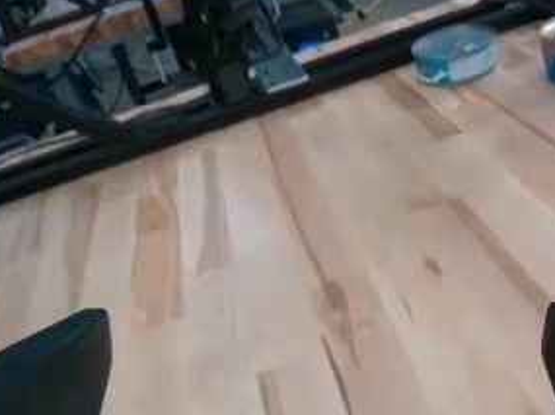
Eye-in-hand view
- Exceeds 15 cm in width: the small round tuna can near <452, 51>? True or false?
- false
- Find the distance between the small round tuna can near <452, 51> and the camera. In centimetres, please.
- 64.1 cm
